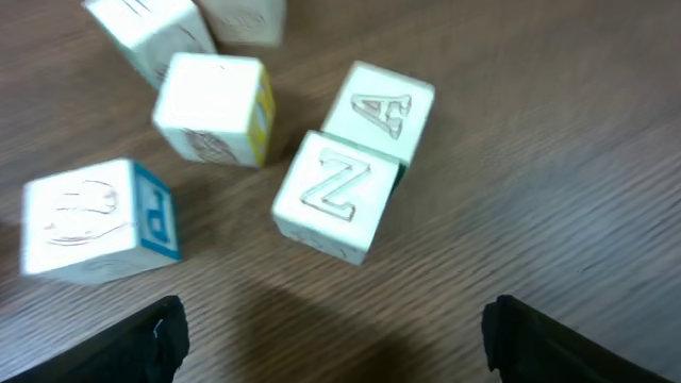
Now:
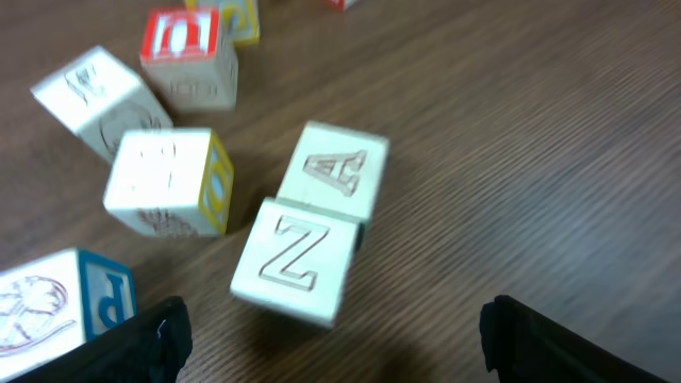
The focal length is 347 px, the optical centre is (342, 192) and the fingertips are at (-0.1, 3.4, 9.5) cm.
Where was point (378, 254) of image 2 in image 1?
[409, 202]
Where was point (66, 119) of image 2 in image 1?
[120, 34]
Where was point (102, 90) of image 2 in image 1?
[155, 9]
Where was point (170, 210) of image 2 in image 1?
[215, 134]
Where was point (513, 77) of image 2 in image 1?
[565, 43]
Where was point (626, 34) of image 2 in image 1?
out of view
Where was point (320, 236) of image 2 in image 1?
[361, 172]
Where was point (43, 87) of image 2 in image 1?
[97, 1]
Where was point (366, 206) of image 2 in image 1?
[409, 149]
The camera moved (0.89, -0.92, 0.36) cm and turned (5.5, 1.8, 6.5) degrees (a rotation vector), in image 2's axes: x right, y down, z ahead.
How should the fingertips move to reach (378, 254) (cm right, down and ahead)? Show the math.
Match in image 1: (409, 202)
Lens distortion: small
Without the rotation = (409, 202) rotated by (-5.5, -1.8, -6.5) degrees = (401, 228)
Shift in y = 228 - 254 = -26 px
Pixels from centre = 228 - 192 = 36 px
Depth = (focal length · move down - pixels from centre · move ahead) / shift = (347 · (-0.92) - 36 · 0.36) / (-26) = (-319.24 - 12.96) / (-26) = -332.2 / (-26) = 12.8 cm
Right of the camera = (x - centre x) · depth / focal length = (378 - 342) · 12.8 / 347 = 1.3 cm
Down from the camera = (y - centre y) · depth / focal length = (254 - 192) · 12.8 / 347 = 2.3 cm
Offset = (right, down, depth) - fingertips = (1.3, 2.3, 12.8) - (-0.1, 3.4, 9.5) = (1.4, -1.1, 3.3) cm
Is that point where the fingertips would close? no
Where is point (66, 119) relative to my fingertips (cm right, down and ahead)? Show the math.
Match in image 1: (120, 34)
Lens distortion: small
Without the rotation = (120, 34) rotated by (-5.5, -1.8, -6.5) degrees = (98, 96)
Shift in x = 98 - 66 = 32 px
Pixels from centre = 98 - 342 = -244 px
Depth = (focal length · move right - pixels from centre · move ahead) / shift = (347 · 0.89 - (-244) · 0.36) / 32 = (308.83 - (-87.84)) / 32 = 396.67 / 32 = 12.4 cm
Right of the camera = (x - centre x) · depth / focal length = (66 - 342) · 12.4 / 347 = -9.9 cm
Down from the camera = (y - centre y) · depth / focal length = (119 - 192) · 12.4 / 347 = -2.6 cm
Offset = (right, down, depth) - fingertips = (-9.9, -2.6, 12.4) - (-0.1, 3.4, 9.5) = (-9.8, -6.0, 2.9) cm
Is that point where the fingertips would close? no
